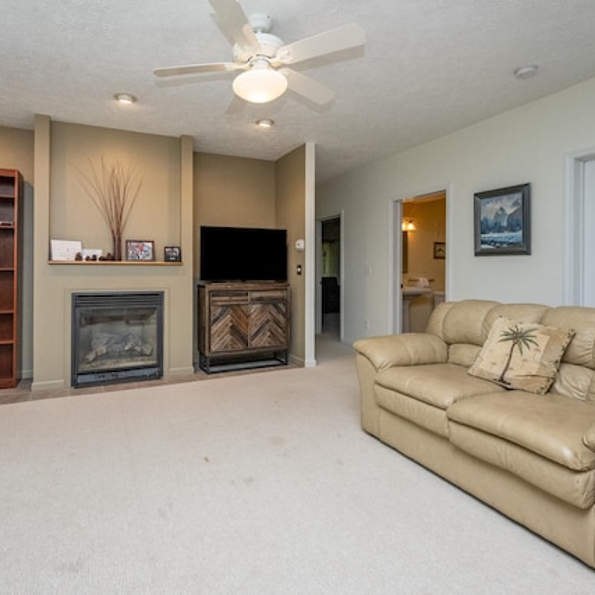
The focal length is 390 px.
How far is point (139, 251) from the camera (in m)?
4.38
